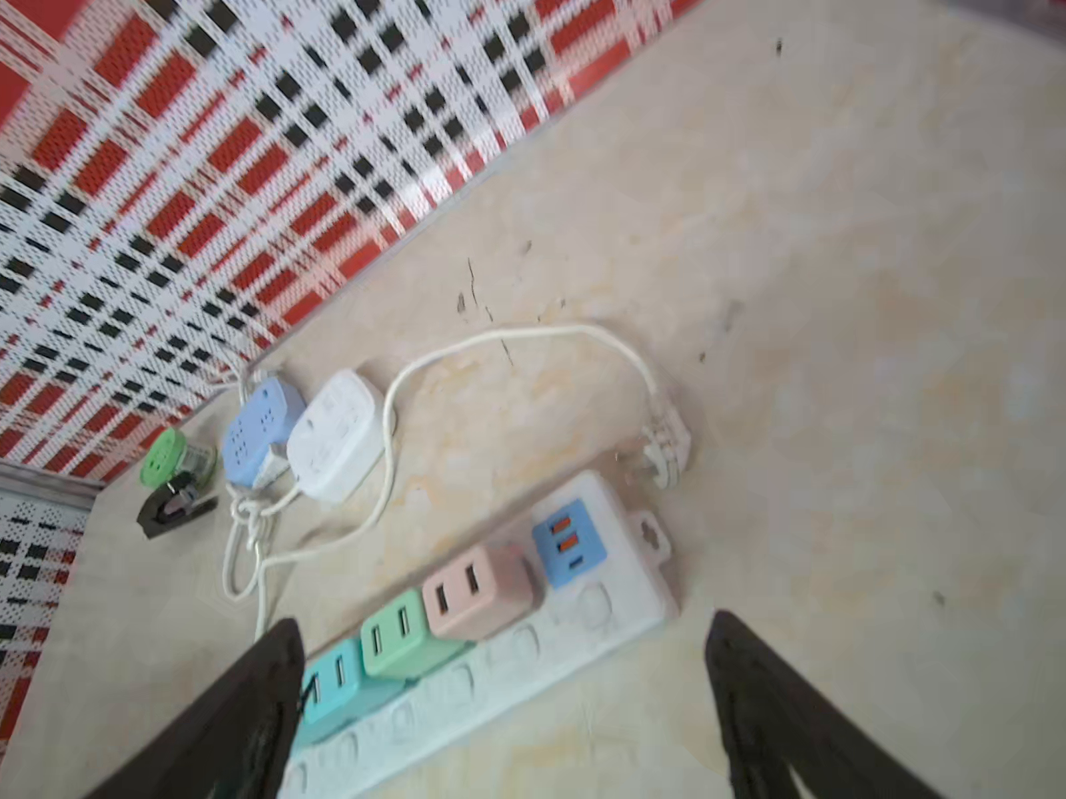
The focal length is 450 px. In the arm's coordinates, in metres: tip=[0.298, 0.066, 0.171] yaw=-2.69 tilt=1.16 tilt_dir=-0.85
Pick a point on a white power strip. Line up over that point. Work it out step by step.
White power strip: at (617, 600)
Spot straight below the gripper: (684, 687)
Offset right in the picture ≈ -0.016 m
Offset up in the picture ≈ 0.033 m
Picture right, in the arm's axes = (cos(yaw), sin(yaw)) = (cos(-2.69), sin(-2.69)) = (-0.900, -0.436)
Picture up, in the arm's axes = (-sin(yaw), cos(yaw)) = (0.436, -0.900)
Move = offset right × picture right + offset up × picture up = -0.016 × (-0.900, -0.436) + 0.033 × (0.436, -0.900) = (0.029, -0.023) m
Target = tip + move = (0.298, 0.066) + (0.029, -0.023) = (0.327, 0.043) m
Length of the move = √(0.029² + (-0.023)²) = 0.037 m
Lined up before the move (within 0.02 m)? 0.037 ≥ 0.02, so no
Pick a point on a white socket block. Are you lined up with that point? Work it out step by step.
White socket block: at (338, 442)
Spot straight below the gripper: (684, 687)
Offset right in the picture ≈ -0.236 m
Offset up in the picture ≈ 0.174 m
Picture right, in the arm's axes = (cos(yaw), sin(yaw)) = (cos(-2.69), sin(-2.69)) = (-0.900, -0.436)
Picture up, in the arm's axes = (-sin(yaw), cos(yaw)) = (0.436, -0.900)
Move = offset right × picture right + offset up × picture up = -0.236 × (-0.900, -0.436) + 0.174 × (0.436, -0.900) = (0.288, -0.054) m
Target = tip + move = (0.298, 0.066) + (0.288, -0.054) = (0.586, 0.012) m
Length of the move = √(0.288² + (-0.054)²) = 0.293 m
Lined up (within 0.02 m)? 0.293 ≥ 0.02, so no
